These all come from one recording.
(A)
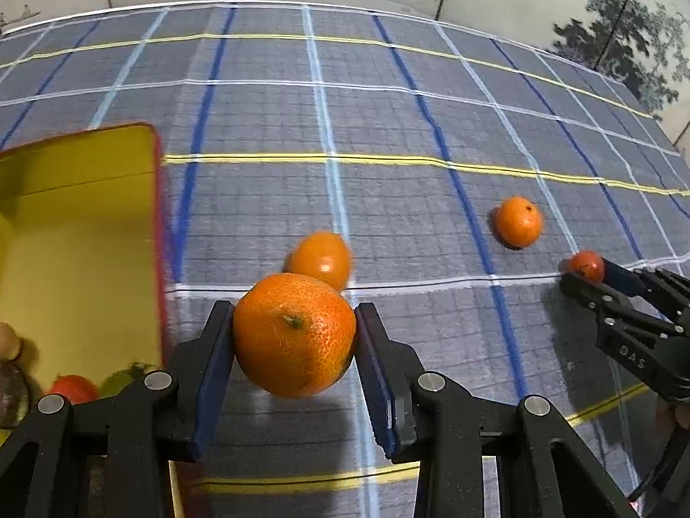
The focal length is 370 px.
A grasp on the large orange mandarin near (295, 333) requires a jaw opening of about 3.6 cm.
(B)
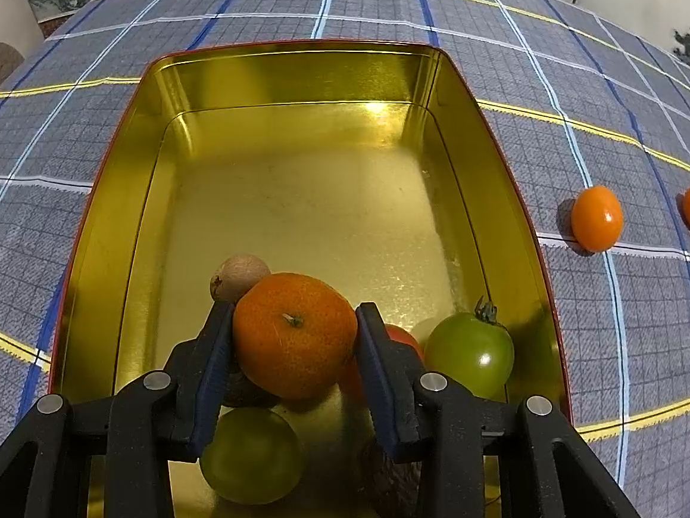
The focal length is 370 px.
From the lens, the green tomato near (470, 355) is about 11.3 cm away.
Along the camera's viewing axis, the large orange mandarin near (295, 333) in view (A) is 9.8 cm out.
